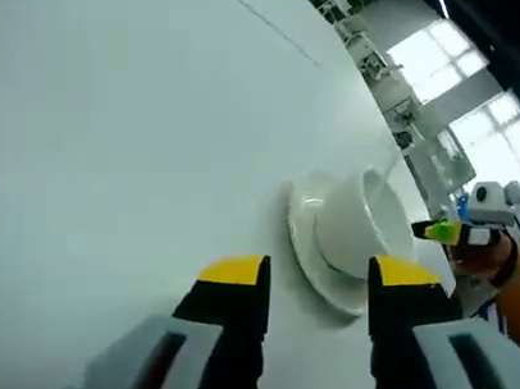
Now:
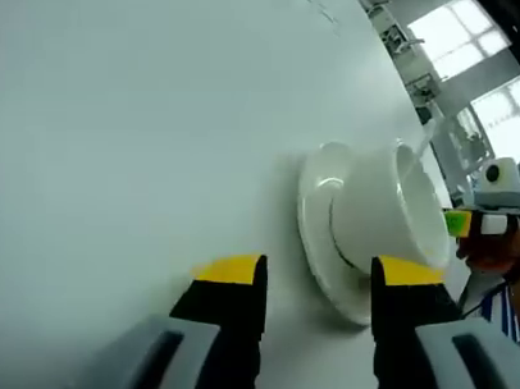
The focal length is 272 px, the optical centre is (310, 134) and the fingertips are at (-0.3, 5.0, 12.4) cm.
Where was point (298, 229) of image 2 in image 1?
[291, 244]
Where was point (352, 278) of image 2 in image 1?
[340, 288]
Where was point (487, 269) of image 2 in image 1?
[474, 273]
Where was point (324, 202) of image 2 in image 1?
[309, 220]
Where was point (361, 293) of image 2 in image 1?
[354, 297]
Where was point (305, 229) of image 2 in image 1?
[297, 243]
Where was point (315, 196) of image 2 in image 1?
[302, 215]
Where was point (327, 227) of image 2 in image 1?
[313, 241]
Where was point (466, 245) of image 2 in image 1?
[456, 252]
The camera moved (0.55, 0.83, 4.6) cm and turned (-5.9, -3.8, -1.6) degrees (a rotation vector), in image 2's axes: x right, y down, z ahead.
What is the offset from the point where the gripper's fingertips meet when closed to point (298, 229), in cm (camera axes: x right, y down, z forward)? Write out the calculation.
Same point in image 1: (291, 244)
Lens distortion: too large to triangulate
Depth: about 17.5 cm
Right of the camera: about -0.8 cm
Down from the camera: about 6.4 cm
Offset = (right, down, depth) - fingertips = (-0.8, 6.4, 17.5) - (-0.3, 5.0, 12.4) = (-0.5, 1.4, 5.1) cm
If I closed now, would that point be between the fingertips? no
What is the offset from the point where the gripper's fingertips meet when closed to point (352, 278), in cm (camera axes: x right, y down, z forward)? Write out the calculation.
Same point in image 1: (340, 288)
Lens distortion: too large to triangulate
Depth: about 18.1 cm
Right of the camera: about 3.2 cm
Down from the camera: about 10.8 cm
Offset = (right, down, depth) - fingertips = (3.2, 10.8, 18.1) - (-0.3, 5.0, 12.4) = (3.5, 5.8, 5.7) cm
If I closed now, would that point be between the fingertips? no
